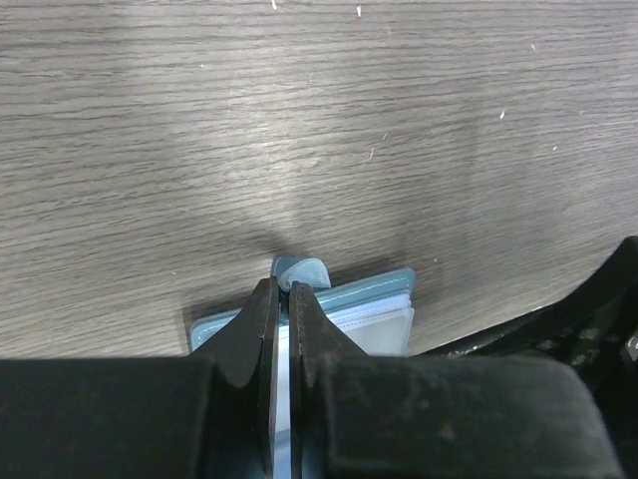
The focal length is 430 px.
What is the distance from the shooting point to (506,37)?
20.1 centimetres

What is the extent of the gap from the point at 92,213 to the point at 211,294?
5.6 cm

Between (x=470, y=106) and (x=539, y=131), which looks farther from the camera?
(x=539, y=131)

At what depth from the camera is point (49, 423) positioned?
30mm

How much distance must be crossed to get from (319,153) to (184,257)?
0.067 meters

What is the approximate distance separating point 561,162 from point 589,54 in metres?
0.056

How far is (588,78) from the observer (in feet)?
0.780

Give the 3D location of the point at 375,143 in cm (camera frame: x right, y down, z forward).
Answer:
(2.4, -4.1, 18.6)

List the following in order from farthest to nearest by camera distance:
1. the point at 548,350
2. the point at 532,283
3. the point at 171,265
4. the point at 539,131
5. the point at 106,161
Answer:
the point at 532,283
the point at 539,131
the point at 548,350
the point at 171,265
the point at 106,161

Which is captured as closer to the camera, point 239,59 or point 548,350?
point 239,59

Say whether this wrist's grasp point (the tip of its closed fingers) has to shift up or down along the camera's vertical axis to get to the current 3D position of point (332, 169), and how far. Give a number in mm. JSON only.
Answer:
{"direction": "up", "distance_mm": 48}

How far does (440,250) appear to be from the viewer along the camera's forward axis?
22.8 centimetres

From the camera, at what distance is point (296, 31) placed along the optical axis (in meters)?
0.153

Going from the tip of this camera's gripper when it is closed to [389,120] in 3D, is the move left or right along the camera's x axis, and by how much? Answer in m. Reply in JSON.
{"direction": "right", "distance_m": 0.043}

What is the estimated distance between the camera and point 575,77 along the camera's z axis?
0.233 m

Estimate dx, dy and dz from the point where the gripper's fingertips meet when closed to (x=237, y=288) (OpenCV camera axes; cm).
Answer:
(-2.0, 0.2, 2.8)

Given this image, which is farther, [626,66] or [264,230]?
[626,66]

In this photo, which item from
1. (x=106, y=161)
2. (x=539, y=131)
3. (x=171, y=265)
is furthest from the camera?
(x=539, y=131)

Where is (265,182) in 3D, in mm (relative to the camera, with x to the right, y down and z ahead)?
(-21, -22, 167)

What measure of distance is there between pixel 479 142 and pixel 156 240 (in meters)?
0.158

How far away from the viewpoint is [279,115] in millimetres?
160

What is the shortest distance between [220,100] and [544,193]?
0.195 m

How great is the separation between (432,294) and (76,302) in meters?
0.172

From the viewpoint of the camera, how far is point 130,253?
0.492 feet

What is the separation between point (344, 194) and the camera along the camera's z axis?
0.612 ft

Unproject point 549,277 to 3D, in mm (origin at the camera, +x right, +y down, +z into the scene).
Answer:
(148, 25, 286)

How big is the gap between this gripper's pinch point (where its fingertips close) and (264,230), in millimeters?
35
